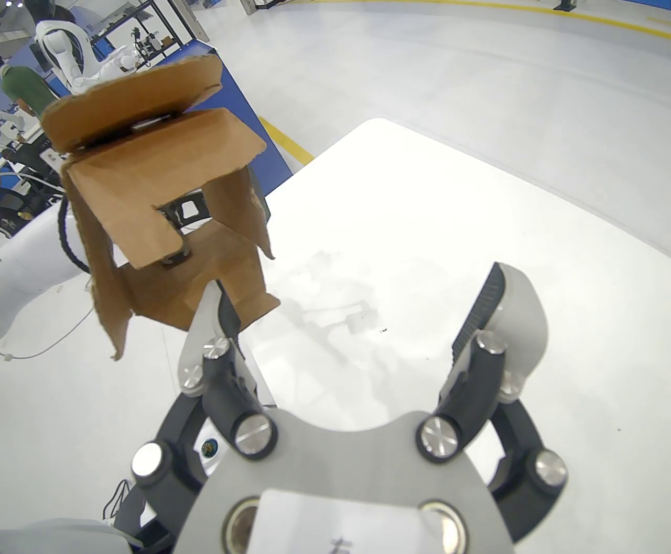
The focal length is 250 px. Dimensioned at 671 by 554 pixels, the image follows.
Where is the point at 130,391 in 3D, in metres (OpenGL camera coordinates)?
(-1.112, -0.680, -1.210)

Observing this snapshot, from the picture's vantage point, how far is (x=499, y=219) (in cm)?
45.1

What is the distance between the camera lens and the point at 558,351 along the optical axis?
12.93 inches

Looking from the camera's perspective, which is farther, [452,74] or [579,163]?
[452,74]

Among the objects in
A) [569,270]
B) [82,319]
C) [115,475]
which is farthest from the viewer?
[82,319]

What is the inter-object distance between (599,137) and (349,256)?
162.7cm

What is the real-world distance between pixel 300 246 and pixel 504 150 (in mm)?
1403

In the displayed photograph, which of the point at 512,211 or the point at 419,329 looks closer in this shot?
the point at 419,329

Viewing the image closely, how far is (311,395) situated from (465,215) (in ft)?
1.37

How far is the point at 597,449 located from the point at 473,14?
343.8cm

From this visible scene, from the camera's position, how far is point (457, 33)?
218.1 cm

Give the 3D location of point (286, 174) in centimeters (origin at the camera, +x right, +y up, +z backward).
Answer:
(-39.0, 60.6, -173.6)

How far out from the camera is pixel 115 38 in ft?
8.92

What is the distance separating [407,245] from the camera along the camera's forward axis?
47.7 cm

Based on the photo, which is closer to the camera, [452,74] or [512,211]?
[512,211]

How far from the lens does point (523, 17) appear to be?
6.680 ft

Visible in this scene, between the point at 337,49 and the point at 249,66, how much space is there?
144.7 cm

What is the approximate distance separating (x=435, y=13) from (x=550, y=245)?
3.42 meters

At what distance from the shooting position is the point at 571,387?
0.30 meters

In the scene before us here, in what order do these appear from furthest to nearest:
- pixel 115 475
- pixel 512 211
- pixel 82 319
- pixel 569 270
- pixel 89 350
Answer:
pixel 82 319 → pixel 89 350 → pixel 115 475 → pixel 512 211 → pixel 569 270

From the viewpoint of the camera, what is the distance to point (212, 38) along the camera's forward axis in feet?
16.19

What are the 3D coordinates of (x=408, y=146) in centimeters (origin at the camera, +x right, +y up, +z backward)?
(15.9, 28.1, -61.5)

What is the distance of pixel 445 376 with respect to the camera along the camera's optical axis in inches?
13.86
